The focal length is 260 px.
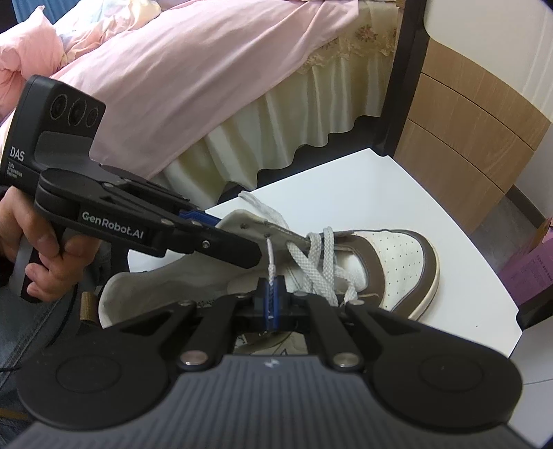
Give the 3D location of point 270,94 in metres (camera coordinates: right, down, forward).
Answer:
(0.003, -0.280, 0.515)

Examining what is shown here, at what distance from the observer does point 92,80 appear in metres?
0.314

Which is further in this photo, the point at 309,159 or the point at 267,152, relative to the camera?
the point at 309,159

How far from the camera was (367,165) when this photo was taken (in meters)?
0.333

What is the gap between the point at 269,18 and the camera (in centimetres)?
40.2

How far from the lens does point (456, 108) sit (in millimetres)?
432

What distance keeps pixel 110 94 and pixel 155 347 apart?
44.1cm

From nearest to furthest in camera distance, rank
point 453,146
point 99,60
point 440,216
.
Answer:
point 440,216
point 99,60
point 453,146

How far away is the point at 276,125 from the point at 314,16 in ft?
0.942

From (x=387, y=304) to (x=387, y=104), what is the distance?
0.258 metres

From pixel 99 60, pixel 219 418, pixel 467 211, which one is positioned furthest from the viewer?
pixel 467 211

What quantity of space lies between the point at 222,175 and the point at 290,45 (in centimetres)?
32.7

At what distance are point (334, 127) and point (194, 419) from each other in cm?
78.3

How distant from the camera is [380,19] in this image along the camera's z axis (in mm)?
513

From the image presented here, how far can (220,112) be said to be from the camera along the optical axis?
1.549ft

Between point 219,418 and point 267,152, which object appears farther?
point 267,152

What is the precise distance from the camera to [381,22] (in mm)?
521

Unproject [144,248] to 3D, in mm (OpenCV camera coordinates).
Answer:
(-66, 14, 126)

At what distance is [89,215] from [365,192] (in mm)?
294

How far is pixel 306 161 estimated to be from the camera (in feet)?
2.295

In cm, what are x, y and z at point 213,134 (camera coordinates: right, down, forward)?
(-11.5, -18.0, 49.6)

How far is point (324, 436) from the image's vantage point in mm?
32

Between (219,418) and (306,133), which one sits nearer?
(219,418)
